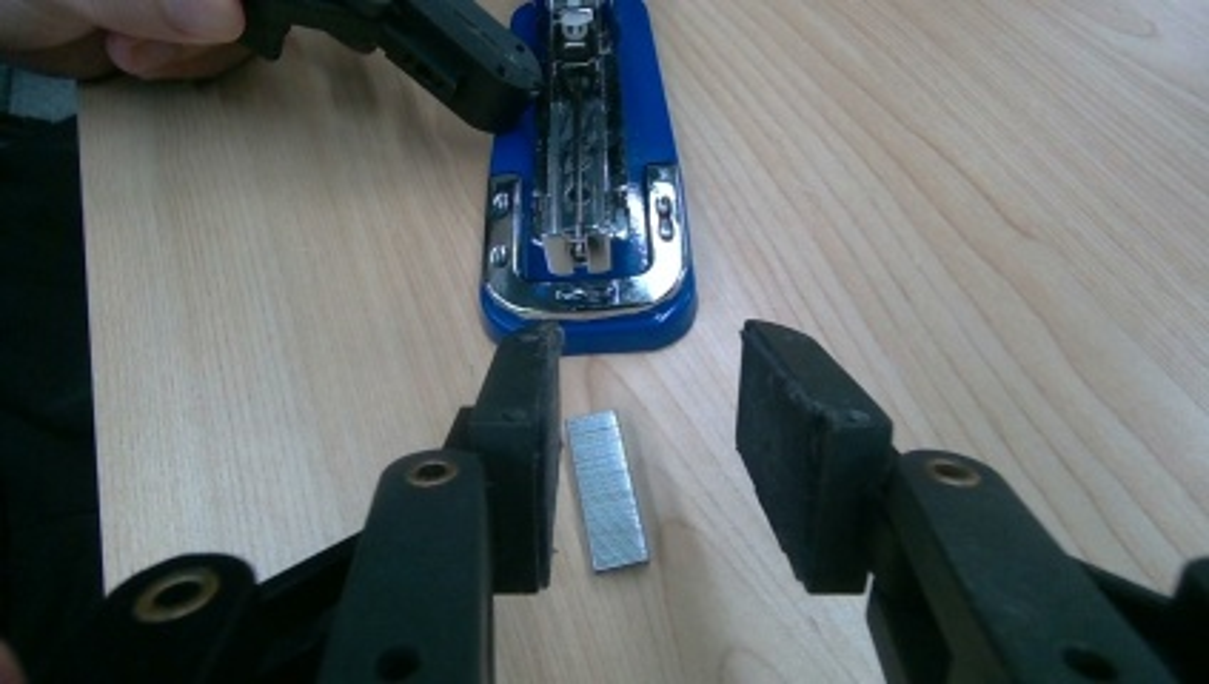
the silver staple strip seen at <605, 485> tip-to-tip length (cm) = 4
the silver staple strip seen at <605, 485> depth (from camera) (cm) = 14
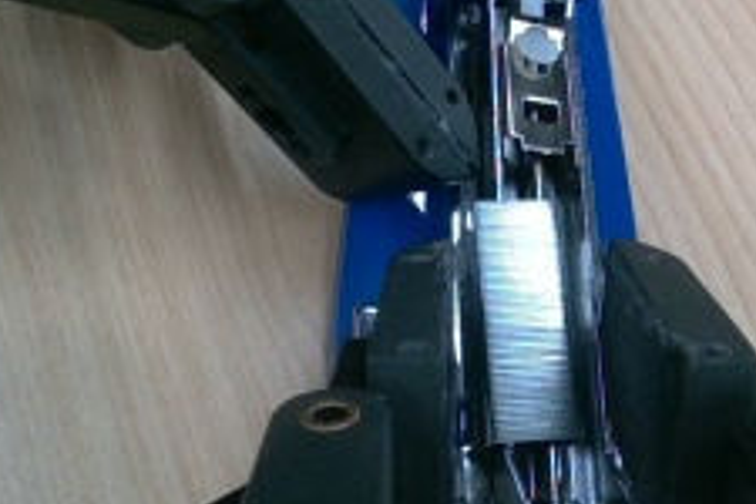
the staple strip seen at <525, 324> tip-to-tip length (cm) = 3
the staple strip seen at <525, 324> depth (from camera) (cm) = 9
